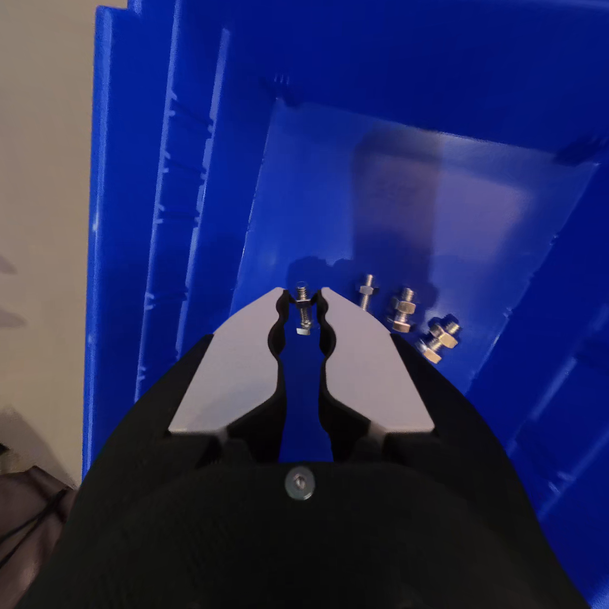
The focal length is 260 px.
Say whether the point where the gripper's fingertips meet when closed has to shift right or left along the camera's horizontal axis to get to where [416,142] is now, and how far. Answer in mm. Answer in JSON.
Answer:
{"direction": "right", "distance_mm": 66}

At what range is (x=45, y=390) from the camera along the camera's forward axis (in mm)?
322

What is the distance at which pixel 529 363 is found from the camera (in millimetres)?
128

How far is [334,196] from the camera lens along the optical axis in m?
0.168

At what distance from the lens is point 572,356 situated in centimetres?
10.8

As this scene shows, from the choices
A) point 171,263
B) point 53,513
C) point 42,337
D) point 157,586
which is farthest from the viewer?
point 53,513

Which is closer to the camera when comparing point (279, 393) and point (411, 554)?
point (411, 554)

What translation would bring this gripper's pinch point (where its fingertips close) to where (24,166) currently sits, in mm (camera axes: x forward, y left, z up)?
(102, 270, 127)

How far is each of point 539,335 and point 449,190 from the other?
0.091 metres

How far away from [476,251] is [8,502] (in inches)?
26.58

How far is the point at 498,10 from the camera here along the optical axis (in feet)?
0.253

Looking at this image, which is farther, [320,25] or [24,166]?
[24,166]

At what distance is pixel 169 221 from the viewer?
0.427ft

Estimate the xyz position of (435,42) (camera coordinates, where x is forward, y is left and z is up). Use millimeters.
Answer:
(94, -48, 96)

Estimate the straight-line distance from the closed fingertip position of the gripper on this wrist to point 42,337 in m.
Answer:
0.346

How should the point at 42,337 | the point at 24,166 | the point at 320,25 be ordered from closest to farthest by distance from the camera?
the point at 320,25 → the point at 24,166 → the point at 42,337

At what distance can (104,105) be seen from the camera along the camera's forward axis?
0.091 m

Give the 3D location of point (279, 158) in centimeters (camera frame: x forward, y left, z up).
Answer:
(17.3, 1.7, 9.9)

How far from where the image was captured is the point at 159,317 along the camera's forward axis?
0.148 metres

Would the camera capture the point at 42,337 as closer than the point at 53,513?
Yes

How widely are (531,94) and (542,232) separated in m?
0.072

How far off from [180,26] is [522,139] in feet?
0.544

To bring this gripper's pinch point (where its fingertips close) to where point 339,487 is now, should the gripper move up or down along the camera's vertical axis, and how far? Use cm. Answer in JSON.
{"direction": "down", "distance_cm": 4.2}

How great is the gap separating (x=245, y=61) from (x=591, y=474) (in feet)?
0.757

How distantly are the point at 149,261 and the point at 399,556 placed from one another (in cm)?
14.3

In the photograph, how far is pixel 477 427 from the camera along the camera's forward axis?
0.064 metres

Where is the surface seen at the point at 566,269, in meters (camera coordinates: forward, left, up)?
(0.126, -0.130, 0.017)
